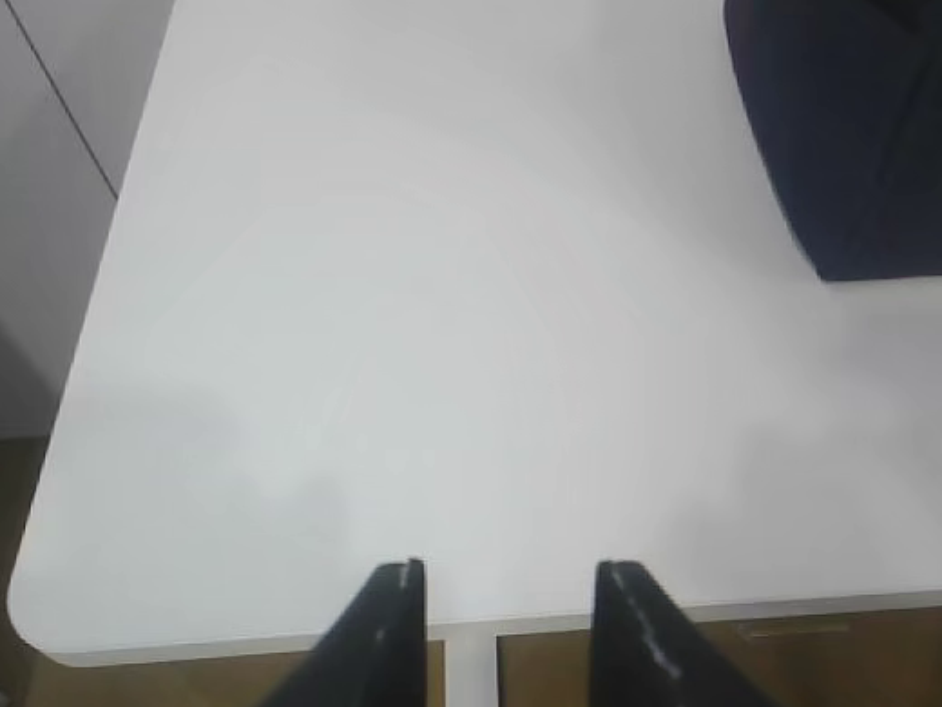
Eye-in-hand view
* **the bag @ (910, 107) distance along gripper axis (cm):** 24.7
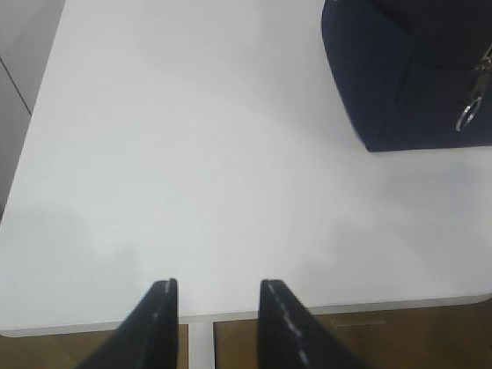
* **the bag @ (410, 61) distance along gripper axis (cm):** 24.8
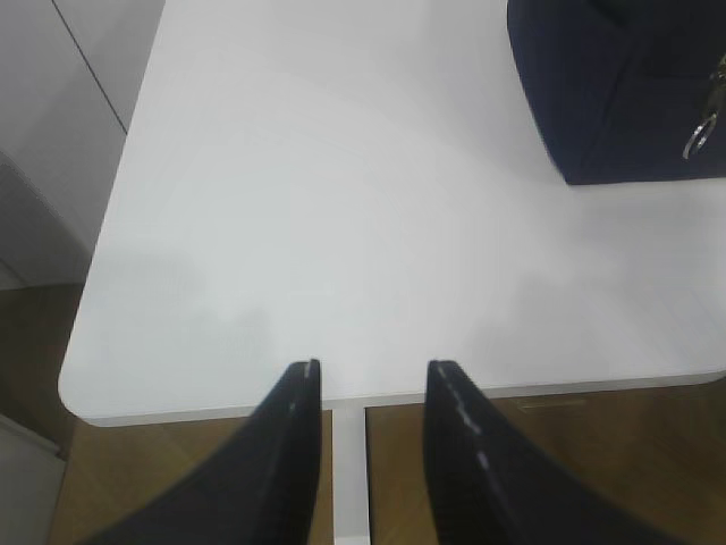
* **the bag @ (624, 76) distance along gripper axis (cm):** 24.7
